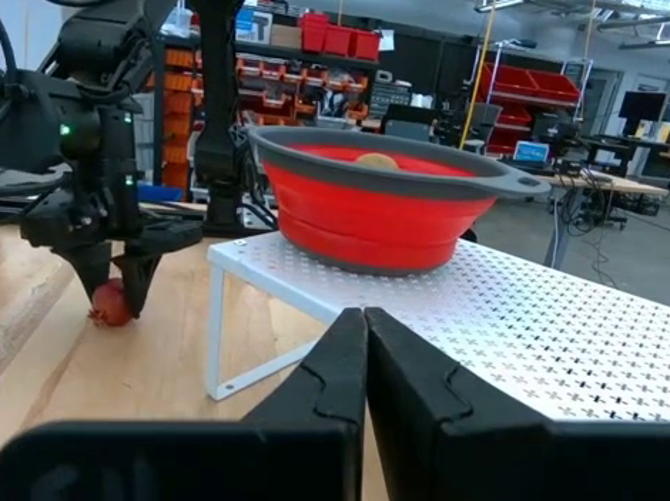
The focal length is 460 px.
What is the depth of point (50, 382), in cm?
38.0
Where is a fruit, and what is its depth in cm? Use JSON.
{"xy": [109, 313], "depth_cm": 45.6}
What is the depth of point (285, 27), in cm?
215.2
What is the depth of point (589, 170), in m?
2.861
